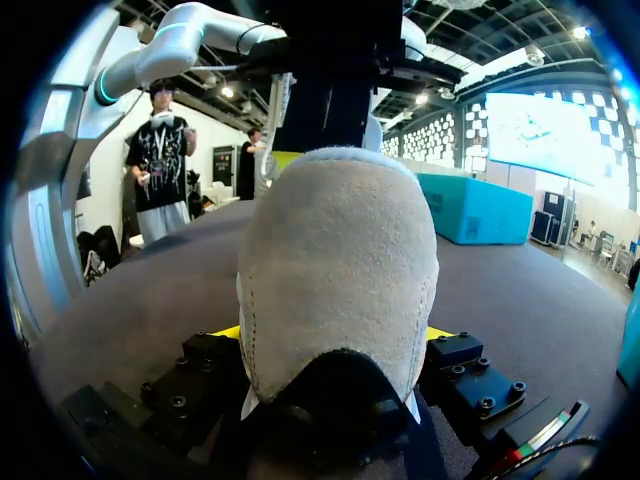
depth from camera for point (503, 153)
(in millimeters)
1155 mm

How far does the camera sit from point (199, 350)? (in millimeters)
65 mm

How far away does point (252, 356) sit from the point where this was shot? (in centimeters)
6.3 cm

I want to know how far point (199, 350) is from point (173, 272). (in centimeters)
22.9 cm

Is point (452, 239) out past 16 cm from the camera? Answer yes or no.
yes

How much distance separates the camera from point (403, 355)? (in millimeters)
60 mm

